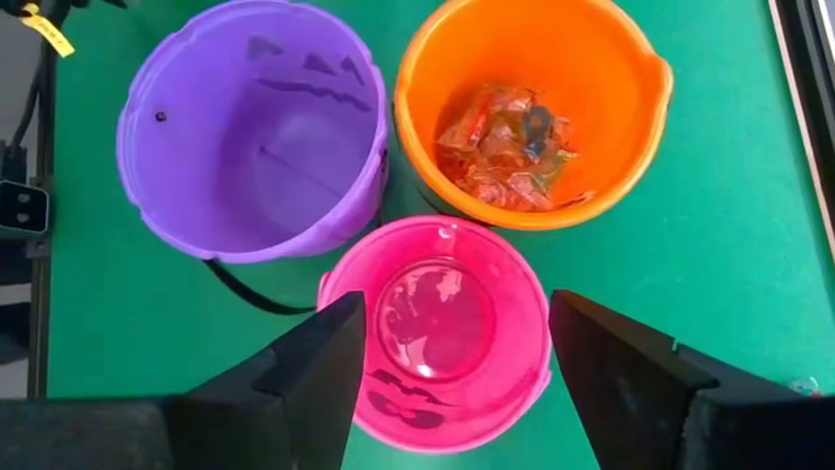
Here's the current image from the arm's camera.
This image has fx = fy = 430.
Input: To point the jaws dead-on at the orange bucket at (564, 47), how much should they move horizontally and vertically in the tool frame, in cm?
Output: Go 9.0 centimetres right and 7.7 centimetres up.
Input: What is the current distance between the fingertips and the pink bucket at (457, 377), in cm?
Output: approx 27.9 centimetres
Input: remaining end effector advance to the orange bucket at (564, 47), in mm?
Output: It's 239 millimetres.
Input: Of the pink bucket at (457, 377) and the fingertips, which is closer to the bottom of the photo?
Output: The pink bucket at (457, 377) is nearer the bottom of the photo than the fingertips.
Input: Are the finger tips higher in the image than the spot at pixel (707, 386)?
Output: Yes.
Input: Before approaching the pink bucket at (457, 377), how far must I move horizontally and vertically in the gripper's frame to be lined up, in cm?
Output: Move the gripper 1.7 centimetres right and 18.8 centimetres down.
